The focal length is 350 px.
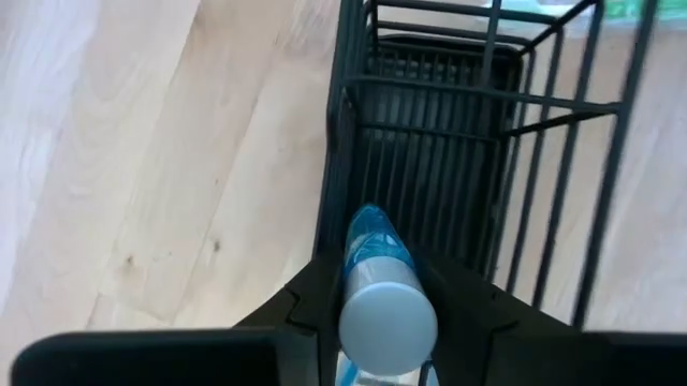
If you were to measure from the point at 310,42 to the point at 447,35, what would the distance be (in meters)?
0.069

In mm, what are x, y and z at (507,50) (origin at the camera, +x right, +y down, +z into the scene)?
(81, -73, 174)

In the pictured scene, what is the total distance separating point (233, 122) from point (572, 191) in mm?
186

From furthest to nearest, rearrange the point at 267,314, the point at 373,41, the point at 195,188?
1. the point at 195,188
2. the point at 373,41
3. the point at 267,314

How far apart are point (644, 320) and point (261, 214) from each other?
0.732 ft

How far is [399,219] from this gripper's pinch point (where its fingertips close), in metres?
0.073

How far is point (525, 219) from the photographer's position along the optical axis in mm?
172

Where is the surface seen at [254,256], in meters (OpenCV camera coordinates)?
(-0.051, 0.033, 0.192)

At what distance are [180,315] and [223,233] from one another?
0.181 feet

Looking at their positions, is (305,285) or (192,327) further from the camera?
(192,327)

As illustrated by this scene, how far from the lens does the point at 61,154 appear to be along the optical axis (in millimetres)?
187

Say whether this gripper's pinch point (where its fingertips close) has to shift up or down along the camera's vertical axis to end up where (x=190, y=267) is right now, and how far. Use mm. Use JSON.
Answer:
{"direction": "down", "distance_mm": 21}

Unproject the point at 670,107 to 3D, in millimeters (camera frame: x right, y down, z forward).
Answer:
(171, -47, 182)

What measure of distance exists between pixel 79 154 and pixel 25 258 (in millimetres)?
68

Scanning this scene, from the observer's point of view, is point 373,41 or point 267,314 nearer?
point 267,314

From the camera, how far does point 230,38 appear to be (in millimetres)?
180

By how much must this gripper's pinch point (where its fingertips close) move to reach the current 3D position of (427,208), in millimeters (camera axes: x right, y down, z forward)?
(32, -13, 69)

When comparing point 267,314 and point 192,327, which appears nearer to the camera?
point 267,314

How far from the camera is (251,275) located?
0.194 m

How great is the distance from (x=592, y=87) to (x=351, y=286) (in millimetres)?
182

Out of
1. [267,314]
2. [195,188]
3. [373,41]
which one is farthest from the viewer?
[195,188]

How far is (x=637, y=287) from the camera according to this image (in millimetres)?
192

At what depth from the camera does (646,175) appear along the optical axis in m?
0.186

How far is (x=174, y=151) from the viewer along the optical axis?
0.186 m

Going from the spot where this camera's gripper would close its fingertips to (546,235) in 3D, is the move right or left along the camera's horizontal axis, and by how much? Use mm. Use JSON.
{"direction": "right", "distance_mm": 90}

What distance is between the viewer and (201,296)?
196mm

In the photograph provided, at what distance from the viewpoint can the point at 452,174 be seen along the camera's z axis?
0.580ft
